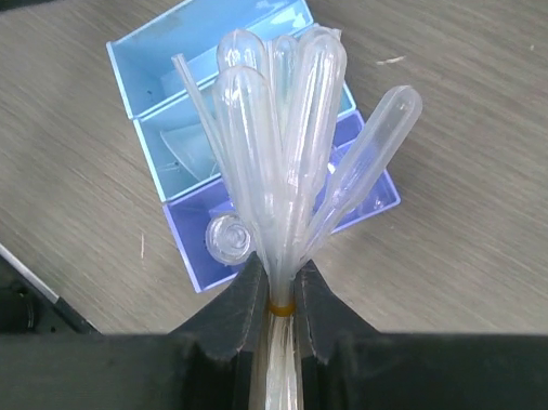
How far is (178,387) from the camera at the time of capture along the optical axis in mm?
40

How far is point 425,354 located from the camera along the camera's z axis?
0.032m

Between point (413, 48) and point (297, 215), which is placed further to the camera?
point (413, 48)

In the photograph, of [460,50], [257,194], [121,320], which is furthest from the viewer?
[121,320]

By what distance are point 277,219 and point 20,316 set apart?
0.414 meters

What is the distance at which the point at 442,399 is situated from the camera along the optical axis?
30mm

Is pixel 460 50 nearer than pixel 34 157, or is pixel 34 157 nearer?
pixel 460 50

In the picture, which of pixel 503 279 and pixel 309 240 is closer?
pixel 309 240

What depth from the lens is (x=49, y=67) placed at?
1.581 feet

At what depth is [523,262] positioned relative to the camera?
0.325 m

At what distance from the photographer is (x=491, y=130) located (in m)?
0.341

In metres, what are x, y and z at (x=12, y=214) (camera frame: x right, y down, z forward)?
(-0.291, 0.011, 0.479)

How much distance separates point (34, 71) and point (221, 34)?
0.774 ft

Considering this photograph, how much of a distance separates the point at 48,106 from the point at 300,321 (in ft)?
1.577

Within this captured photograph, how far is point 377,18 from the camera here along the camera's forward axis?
378 mm

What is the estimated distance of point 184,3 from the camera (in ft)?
1.159

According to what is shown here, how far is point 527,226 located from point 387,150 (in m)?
0.258

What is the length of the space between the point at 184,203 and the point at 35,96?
0.268m

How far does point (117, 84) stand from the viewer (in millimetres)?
453

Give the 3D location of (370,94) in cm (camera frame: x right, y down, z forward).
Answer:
(8.6, -9.7, 37.4)

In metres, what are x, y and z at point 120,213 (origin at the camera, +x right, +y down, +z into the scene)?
(-0.156, 0.009, 0.438)

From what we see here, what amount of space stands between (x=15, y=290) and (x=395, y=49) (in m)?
0.449

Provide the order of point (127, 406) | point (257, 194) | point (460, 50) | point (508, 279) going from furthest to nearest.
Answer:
point (460, 50) > point (508, 279) > point (257, 194) > point (127, 406)
